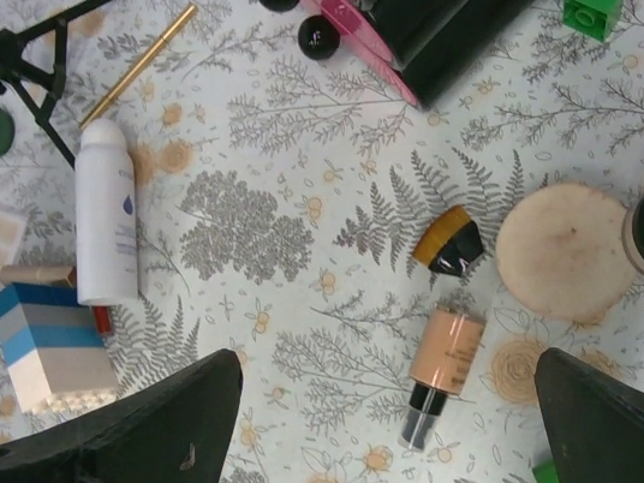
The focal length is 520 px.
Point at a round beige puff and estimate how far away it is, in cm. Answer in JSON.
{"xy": [560, 258], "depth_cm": 32.9}
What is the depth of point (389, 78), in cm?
36.7
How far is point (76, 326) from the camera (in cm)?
42.7
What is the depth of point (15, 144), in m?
0.501
